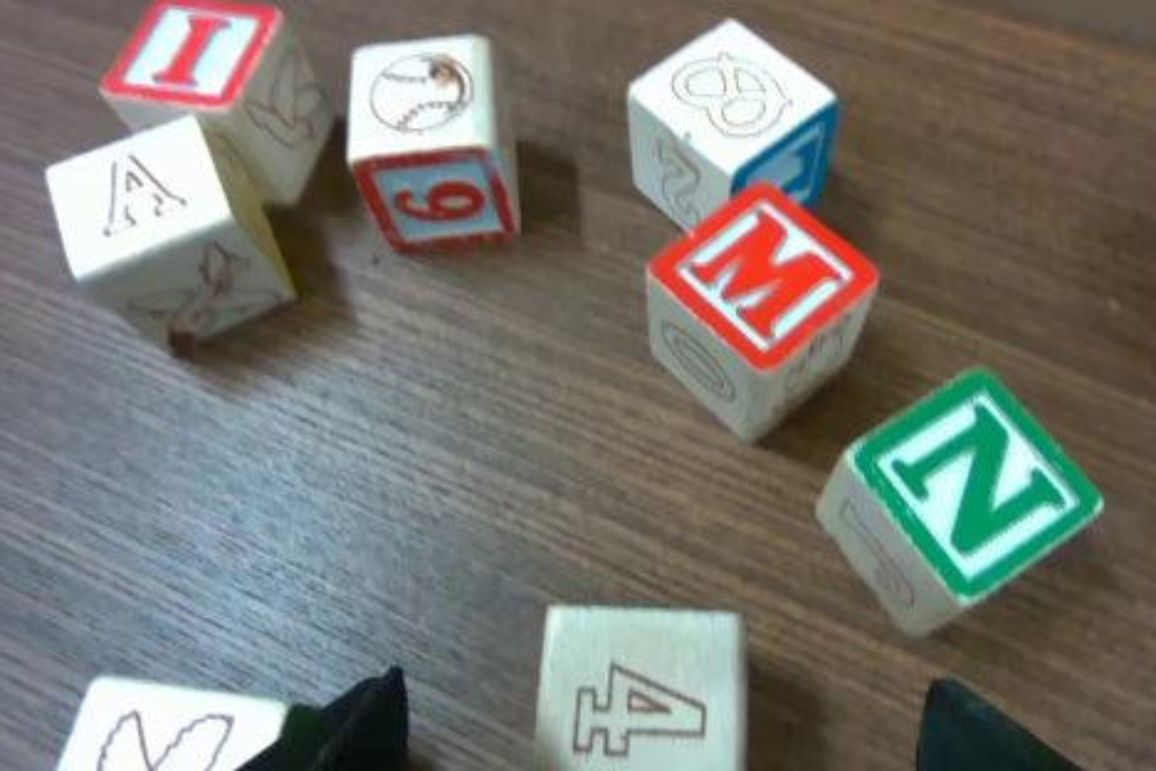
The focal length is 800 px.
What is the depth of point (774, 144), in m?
0.150
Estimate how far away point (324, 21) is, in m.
0.211
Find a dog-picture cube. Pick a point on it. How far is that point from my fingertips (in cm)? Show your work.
Where the fingertips would meet: pixel (660, 717), depth ≈ 9.5 cm
Dog-picture cube: pixel (166, 238), depth ≈ 14.5 cm
Ahead = object depth - fingertip depth = 14.5 - 9.5 = 5.0 cm
Right of the fingertips ≈ -9.0 cm
Down from the fingertips ≈ -6.9 cm
Total distance = √(ahead² + right² + down²) = √(5.0² + (-9.0)² + (-6.9)²) = 12.4 cm
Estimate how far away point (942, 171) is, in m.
0.185
